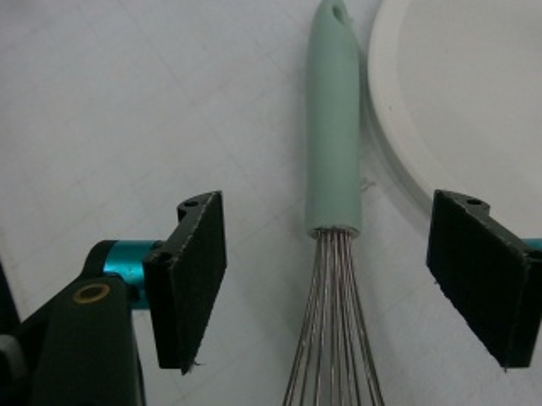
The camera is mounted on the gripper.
**Question:** Estimate depth: the whisk at (332, 153). Reply in plain English.
**Answer:** About 13.9 centimeters.

**Question:** Guess how far point (341, 210) is from the lens. Reply in plain English.
**Answer:** 13.0 centimeters, roughly.

**Question:** please estimate depth for point (414, 188)
Reply in plain English.
**Answer:** About 14.4 centimeters from the camera.

**Question:** Distance between the whisk at (332, 153) and point (337, 241) please
Reply in plain English.
**Answer:** Just about 3.3 centimeters.

**Question:** Point (414, 188) and point (324, 241): distance? Reply in plain English.
**Answer:** It comes to 4.4 centimeters.

**Question:** Depth to point (337, 241), please. Reply in plain English.
**Answer:** Somewhere near 13.2 centimeters.

